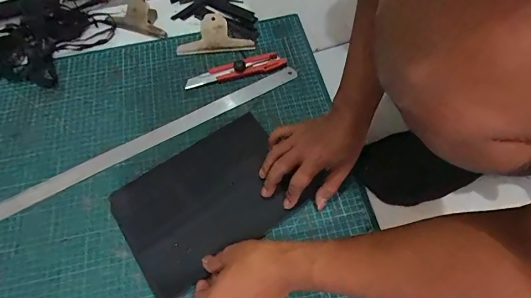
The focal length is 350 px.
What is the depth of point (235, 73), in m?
0.600
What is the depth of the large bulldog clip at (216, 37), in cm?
63.6
